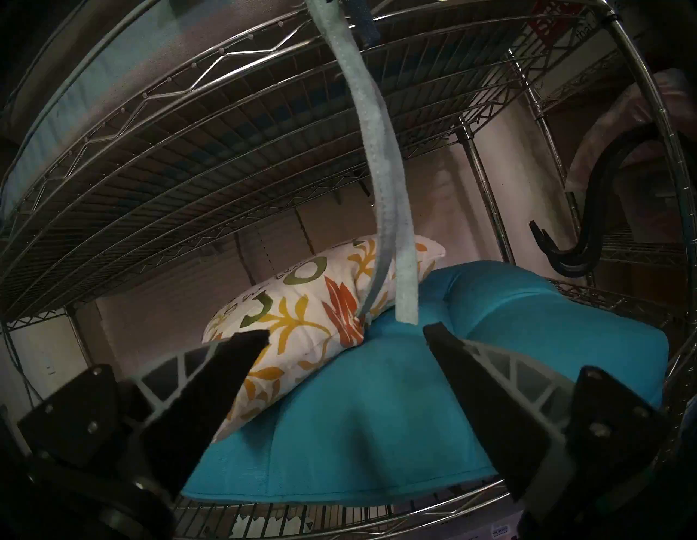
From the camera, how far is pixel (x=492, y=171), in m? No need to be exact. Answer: 0.66 m, roughly.
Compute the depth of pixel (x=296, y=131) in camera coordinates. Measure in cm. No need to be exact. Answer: Depth: 29 cm.
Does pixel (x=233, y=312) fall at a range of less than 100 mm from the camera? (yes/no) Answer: no
